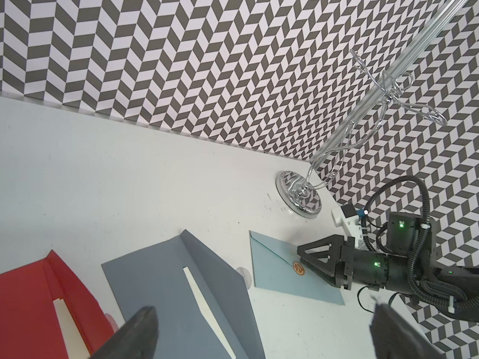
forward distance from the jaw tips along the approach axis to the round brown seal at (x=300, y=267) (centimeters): 30.3
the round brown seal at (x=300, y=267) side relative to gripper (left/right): right
